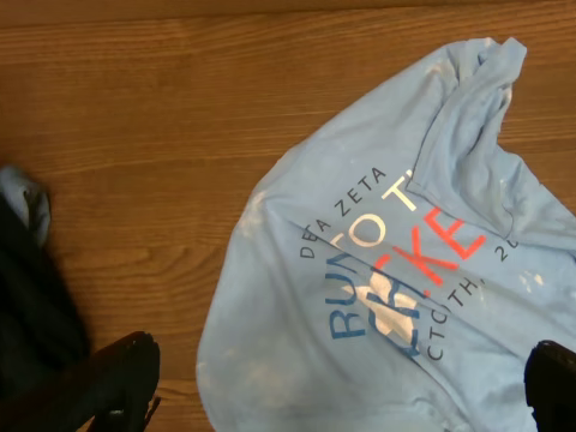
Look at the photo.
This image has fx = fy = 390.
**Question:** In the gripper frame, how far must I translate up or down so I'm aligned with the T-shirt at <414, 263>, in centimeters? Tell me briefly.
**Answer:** It's 13.1 centimetres down.

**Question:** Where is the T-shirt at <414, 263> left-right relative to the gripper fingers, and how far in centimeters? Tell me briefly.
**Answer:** It's 6.5 centimetres right.

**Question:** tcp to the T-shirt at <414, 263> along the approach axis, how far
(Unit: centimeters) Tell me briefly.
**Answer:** 24.3 centimetres.

